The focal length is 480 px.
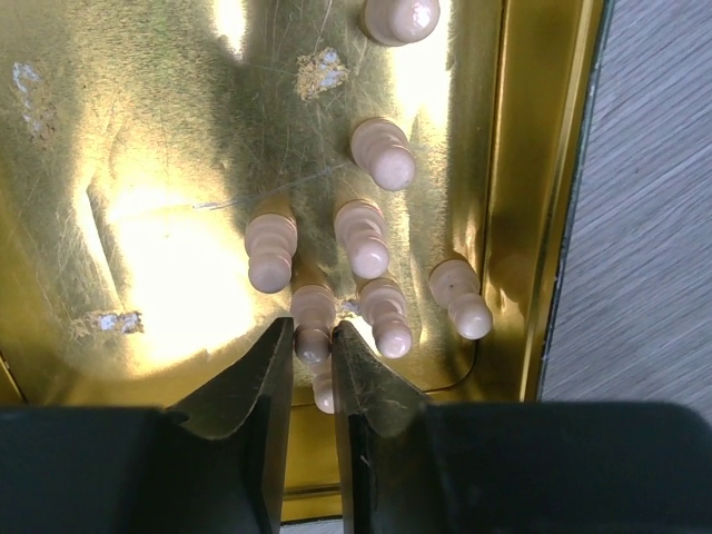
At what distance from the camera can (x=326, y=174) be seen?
0.474ft

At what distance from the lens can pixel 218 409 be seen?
0.249ft

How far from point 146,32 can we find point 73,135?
0.04 metres

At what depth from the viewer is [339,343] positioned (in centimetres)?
11.9

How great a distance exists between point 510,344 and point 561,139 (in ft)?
0.21

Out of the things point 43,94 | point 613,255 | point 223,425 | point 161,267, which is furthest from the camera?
point 613,255

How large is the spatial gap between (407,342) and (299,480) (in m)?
0.06

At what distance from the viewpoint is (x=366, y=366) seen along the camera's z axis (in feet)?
0.33

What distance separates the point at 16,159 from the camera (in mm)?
129

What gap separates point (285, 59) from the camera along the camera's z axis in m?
0.13

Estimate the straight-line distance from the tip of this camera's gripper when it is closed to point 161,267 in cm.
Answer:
5.3

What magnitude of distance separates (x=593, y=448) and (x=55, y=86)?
0.474 ft

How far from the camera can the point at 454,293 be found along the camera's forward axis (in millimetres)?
154

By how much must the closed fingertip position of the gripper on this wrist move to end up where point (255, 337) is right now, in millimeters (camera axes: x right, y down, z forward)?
(-22, 5, 21)

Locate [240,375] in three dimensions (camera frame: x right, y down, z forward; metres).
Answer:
(-0.023, 0.022, 0.094)

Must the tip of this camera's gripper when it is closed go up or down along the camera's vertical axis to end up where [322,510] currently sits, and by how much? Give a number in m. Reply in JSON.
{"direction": "down", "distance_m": 0.054}

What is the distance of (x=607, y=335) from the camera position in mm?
192

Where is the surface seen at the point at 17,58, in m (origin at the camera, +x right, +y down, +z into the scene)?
(-0.088, -0.054, 0.118)

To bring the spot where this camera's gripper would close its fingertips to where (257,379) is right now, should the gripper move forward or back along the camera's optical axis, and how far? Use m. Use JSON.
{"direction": "back", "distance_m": 0.057}

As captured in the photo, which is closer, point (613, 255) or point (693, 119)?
point (693, 119)

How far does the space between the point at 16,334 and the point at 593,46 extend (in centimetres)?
18.3

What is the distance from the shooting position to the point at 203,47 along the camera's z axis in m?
0.12

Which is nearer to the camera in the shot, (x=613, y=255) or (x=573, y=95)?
(x=573, y=95)

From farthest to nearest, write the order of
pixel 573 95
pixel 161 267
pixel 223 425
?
pixel 161 267, pixel 573 95, pixel 223 425

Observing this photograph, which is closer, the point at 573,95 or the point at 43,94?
the point at 573,95

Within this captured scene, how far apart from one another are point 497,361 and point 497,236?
0.130 feet

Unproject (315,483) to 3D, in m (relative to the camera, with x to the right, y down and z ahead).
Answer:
(-0.013, 0.070, 0.153)
